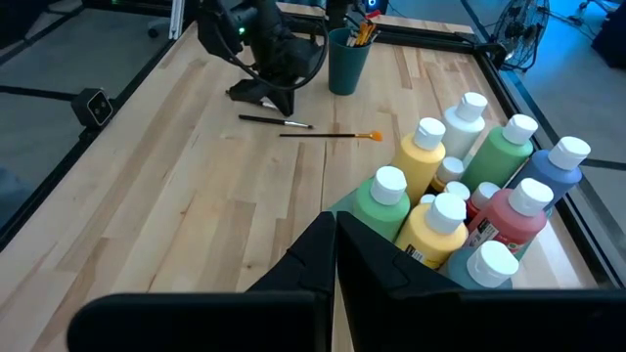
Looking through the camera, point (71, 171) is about 17.6 inches away.
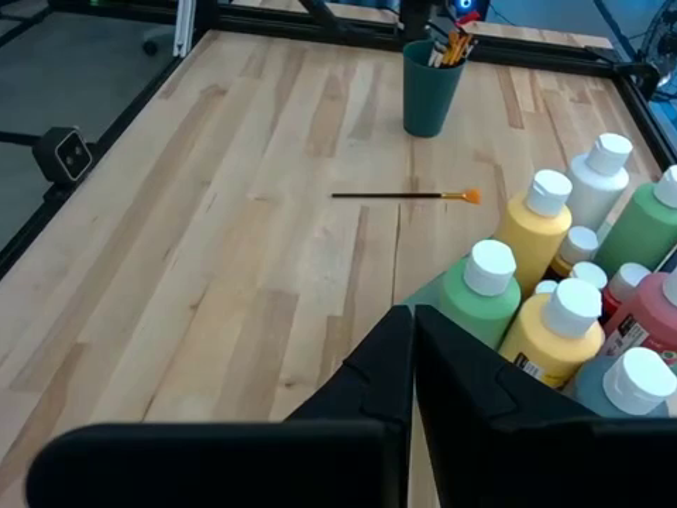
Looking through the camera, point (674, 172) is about 12.7 inches away.
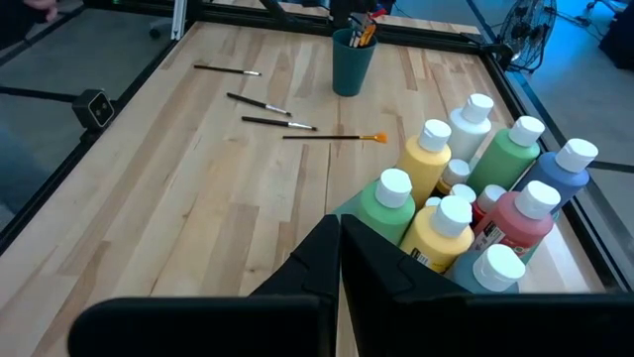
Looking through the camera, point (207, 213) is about 16.7 inches away.
